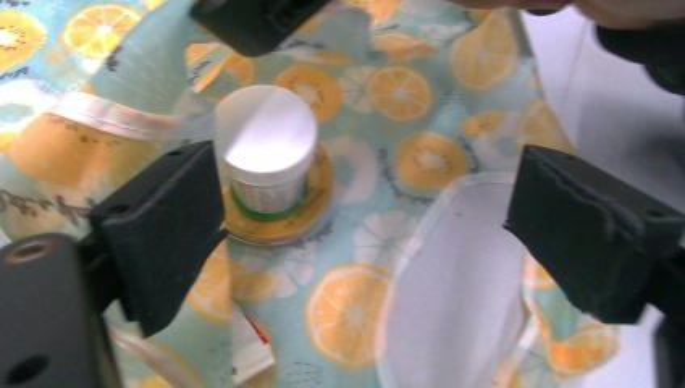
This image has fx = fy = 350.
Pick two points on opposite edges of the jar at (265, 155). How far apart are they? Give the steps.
Physical size ≈ 5.8 cm
Edge pixels: (265, 84), (265, 212)
Size in the image = 212 − 84 = 128 px
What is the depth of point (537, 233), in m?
0.088
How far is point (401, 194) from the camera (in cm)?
21.5
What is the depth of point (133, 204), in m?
0.066
